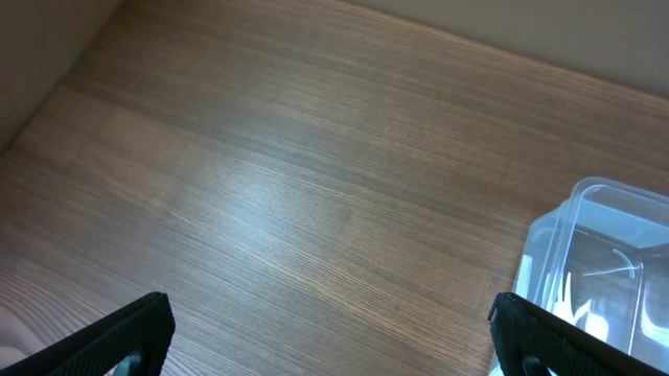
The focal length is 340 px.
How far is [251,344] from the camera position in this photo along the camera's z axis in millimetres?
357

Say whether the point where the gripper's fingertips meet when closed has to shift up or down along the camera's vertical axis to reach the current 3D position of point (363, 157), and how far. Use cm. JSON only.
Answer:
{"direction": "up", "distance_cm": 7.3}

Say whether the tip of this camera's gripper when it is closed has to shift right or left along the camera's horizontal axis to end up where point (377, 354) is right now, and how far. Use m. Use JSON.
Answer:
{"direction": "right", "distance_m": 0.045}

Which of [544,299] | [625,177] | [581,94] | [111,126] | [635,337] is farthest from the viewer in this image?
[111,126]

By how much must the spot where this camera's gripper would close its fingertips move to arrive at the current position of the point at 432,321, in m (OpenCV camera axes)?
(0.102, 0.103, 0.254)

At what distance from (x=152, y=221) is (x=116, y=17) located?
352 millimetres

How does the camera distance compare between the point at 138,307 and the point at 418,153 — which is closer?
the point at 138,307

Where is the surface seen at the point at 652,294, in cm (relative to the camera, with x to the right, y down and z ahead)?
(32.1, 10.6, 33.9)

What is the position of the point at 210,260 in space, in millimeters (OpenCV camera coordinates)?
(-143, 82, 389)

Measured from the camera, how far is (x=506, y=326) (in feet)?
0.288

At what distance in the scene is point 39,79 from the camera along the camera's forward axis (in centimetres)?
46.3

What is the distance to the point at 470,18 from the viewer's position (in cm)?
42.9

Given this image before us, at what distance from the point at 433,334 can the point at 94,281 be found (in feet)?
1.266

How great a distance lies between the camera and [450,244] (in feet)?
1.222

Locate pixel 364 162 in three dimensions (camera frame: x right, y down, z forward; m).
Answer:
(0.036, -0.032, 0.412)

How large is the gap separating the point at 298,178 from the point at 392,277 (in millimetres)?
159

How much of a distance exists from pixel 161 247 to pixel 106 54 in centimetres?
32.0

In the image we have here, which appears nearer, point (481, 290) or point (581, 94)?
point (481, 290)

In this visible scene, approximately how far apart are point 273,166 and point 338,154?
0.268 feet

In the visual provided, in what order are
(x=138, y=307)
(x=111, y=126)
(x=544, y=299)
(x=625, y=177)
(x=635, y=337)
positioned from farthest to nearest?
(x=111, y=126) → (x=625, y=177) → (x=635, y=337) → (x=544, y=299) → (x=138, y=307)

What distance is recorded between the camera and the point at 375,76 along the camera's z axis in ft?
1.478

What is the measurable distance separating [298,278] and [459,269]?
0.573 ft

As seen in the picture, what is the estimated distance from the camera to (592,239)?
359 millimetres

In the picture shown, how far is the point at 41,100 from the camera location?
0.475 m

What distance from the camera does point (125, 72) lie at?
1.604 ft

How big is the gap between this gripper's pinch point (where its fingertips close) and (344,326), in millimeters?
282

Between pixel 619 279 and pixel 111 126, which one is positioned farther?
pixel 111 126
